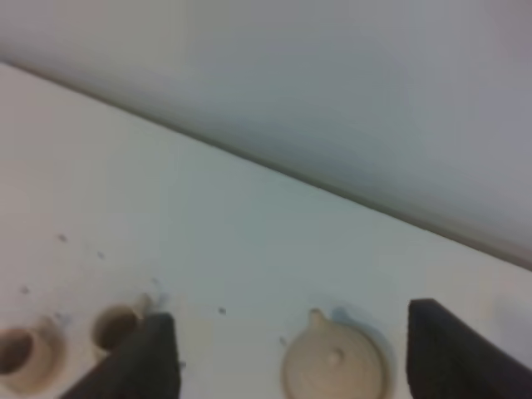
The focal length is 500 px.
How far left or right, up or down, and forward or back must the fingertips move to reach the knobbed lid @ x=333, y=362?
right 0.070 m, down 0.261 m, forward 0.293 m
